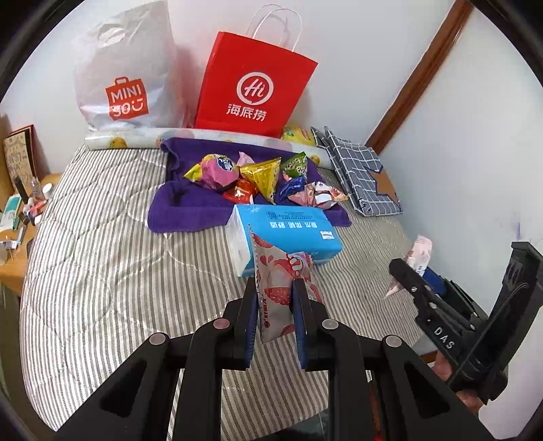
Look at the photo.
Is the red paper bag at pixel (251, 85) nearer than 0.24 meters to the camera or not? -> No
Depth reading at the blue tissue pack at pixel (288, 234)? -> 0.277 meters
Range to the purple towel at pixel (183, 210)? -> 0.264 meters
